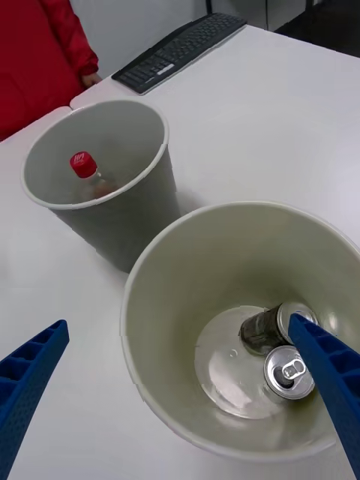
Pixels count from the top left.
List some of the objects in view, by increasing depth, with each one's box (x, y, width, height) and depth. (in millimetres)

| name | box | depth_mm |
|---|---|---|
| plastic bottle | [70, 152, 48, 50] | 427 |
| gray plastic bin | [22, 100, 158, 172] | 473 |
| black keyboard | [112, 13, 134, 81] | 926 |

